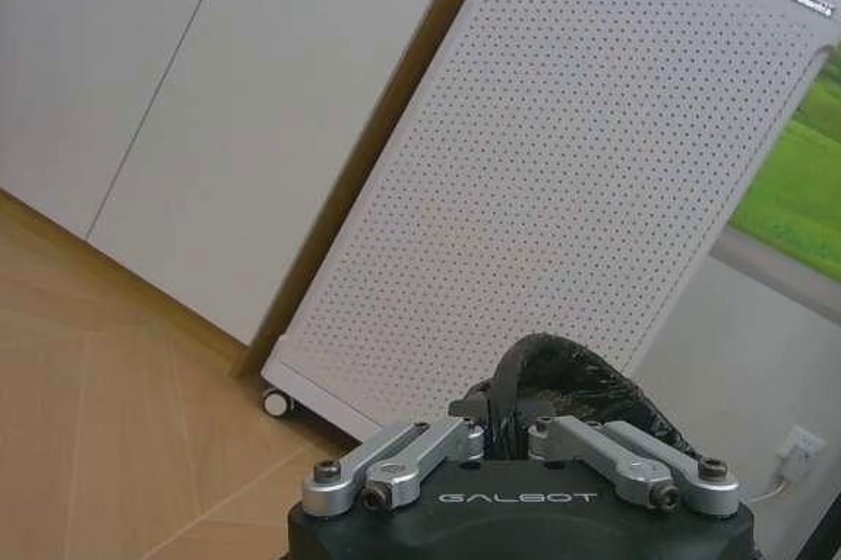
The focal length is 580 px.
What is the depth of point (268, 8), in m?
1.048
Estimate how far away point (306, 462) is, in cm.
96.1
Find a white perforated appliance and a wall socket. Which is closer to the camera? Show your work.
White perforated appliance: pixel (625, 65), depth ≈ 91.7 cm
Wall socket: pixel (800, 449), depth ≈ 136.4 cm
Compare the depths: 91.7 < 136.4
Closer: white perforated appliance
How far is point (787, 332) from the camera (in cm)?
137.9
